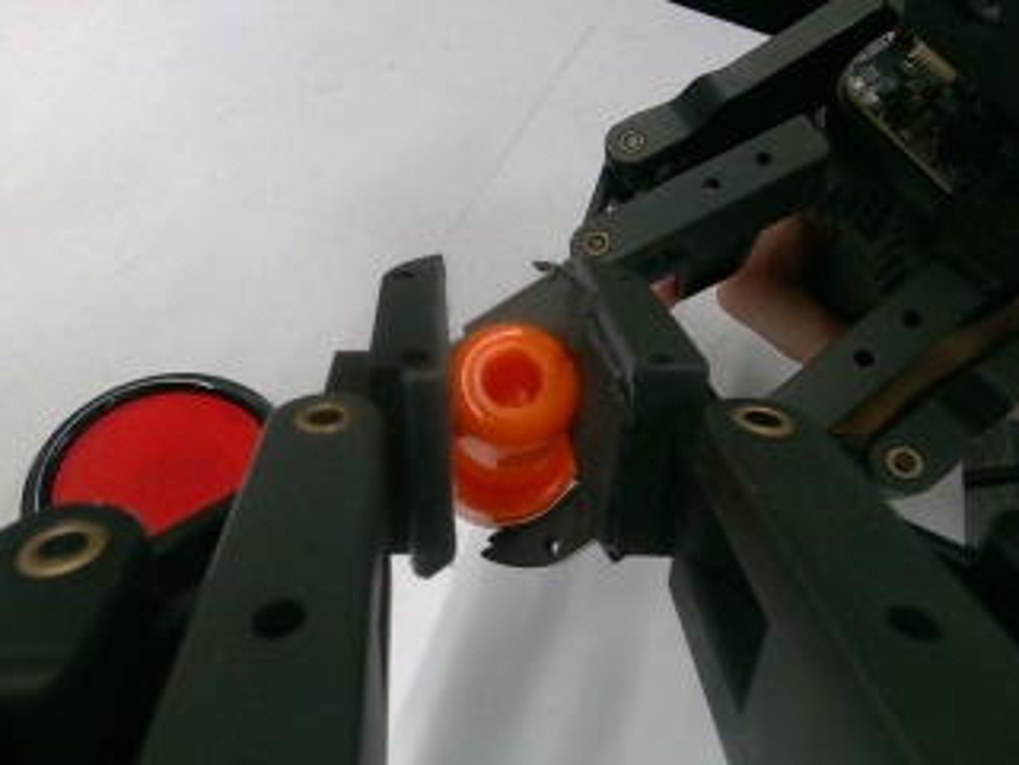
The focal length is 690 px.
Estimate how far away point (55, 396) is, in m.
0.20
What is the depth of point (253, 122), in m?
0.28
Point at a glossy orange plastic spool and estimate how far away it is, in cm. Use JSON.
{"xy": [511, 371], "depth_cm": 9.8}
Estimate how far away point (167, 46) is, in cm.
30.3
